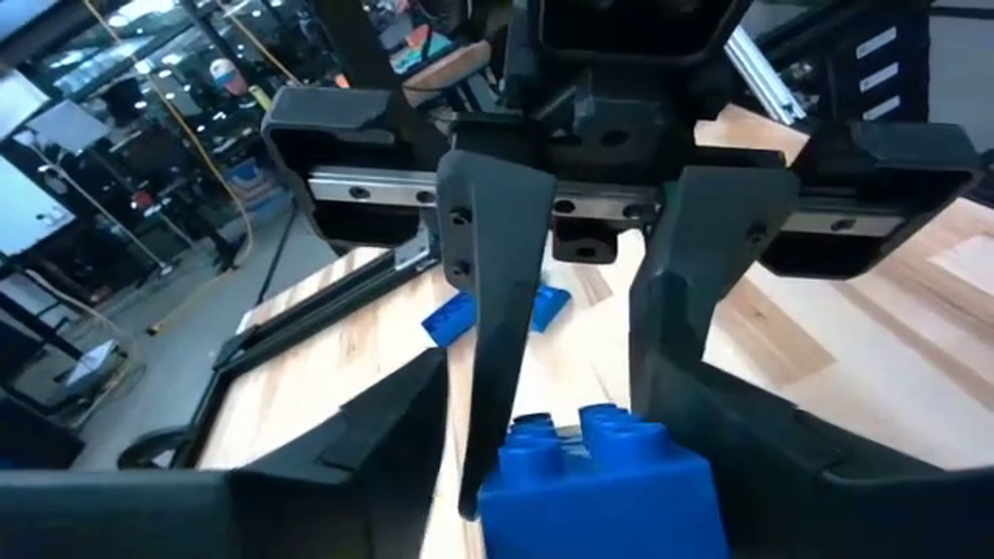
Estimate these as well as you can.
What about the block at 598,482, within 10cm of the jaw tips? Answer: yes
